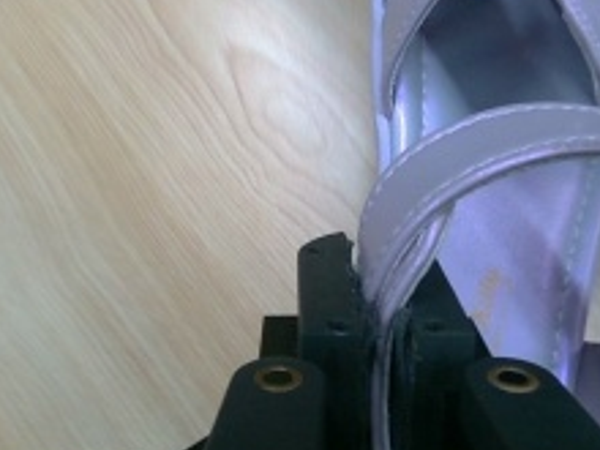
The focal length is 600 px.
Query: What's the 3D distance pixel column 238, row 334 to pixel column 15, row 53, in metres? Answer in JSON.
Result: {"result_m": 0.123}
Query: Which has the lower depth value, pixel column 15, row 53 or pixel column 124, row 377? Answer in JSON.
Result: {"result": "pixel column 124, row 377"}
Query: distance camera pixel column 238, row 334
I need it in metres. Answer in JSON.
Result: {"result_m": 0.168}
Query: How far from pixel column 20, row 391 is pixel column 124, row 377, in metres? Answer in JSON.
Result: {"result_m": 0.032}
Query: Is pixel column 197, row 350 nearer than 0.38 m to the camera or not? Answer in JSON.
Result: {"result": true}
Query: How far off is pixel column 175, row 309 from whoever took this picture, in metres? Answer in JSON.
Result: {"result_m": 0.173}
